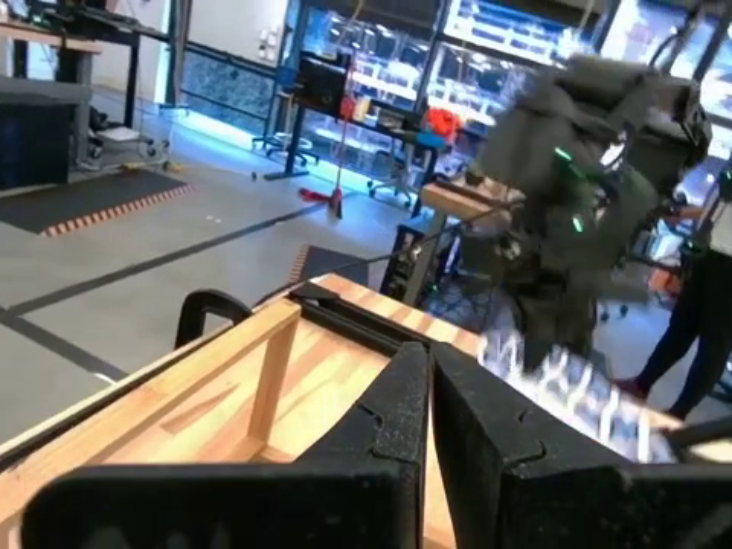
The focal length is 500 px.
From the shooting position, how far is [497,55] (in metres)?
4.289

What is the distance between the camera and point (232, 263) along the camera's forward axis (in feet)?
9.797

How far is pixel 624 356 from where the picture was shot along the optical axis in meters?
3.148

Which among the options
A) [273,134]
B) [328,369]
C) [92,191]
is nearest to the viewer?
[328,369]

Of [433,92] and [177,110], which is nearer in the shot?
[433,92]

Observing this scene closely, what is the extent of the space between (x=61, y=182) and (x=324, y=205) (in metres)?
2.055

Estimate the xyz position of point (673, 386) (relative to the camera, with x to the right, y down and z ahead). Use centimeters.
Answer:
(183.4, 66.9, 285.4)

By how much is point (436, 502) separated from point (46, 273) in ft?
8.048

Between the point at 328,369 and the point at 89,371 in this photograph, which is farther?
the point at 89,371

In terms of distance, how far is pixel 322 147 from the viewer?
16.279ft

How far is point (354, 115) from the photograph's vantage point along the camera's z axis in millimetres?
4605

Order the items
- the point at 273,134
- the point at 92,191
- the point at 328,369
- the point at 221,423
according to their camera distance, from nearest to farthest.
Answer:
the point at 221,423 → the point at 328,369 → the point at 92,191 → the point at 273,134

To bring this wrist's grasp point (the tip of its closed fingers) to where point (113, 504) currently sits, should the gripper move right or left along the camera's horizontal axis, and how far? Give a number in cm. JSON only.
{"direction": "left", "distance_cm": 3.2}

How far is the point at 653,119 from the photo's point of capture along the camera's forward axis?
0.405 meters

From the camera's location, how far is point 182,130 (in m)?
5.458

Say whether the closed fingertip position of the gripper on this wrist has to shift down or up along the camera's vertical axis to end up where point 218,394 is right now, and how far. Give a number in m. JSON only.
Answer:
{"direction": "down", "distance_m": 0.111}

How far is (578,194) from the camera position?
0.372 m

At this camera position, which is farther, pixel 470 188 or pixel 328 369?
pixel 470 188

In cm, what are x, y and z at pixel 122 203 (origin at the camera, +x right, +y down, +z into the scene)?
(-165.7, -48.3, 340.9)

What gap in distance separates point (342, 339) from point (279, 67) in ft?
15.428

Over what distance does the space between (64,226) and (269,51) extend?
2883mm

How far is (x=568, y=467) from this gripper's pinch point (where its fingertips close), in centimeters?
5.5

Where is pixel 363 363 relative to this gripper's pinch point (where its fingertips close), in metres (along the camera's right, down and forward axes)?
(-0.017, 0.102, 0.566)

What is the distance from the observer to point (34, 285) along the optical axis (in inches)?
87.70

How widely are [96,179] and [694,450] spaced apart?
4042mm

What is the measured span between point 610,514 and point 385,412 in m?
0.037

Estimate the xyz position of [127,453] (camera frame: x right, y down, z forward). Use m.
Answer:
(-0.210, 0.158, 0.437)
